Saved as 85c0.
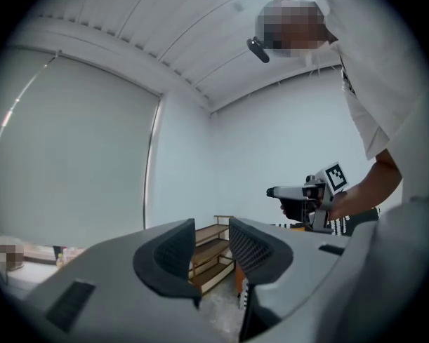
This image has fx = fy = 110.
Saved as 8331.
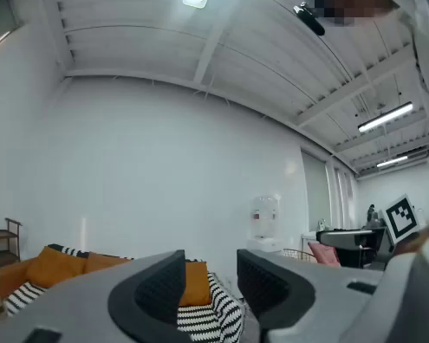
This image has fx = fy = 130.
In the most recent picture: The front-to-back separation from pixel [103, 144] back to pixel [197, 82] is forty-four centimetres.
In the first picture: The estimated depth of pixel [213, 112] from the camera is two hundred seven centimetres.
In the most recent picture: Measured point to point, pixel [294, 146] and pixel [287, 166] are sixty-two centimetres apart.
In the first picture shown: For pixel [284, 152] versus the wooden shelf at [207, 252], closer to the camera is the wooden shelf at [207, 252].
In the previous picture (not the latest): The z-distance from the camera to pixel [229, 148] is one hundred eighty centimetres.
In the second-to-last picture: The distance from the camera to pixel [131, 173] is ninety-four centimetres.
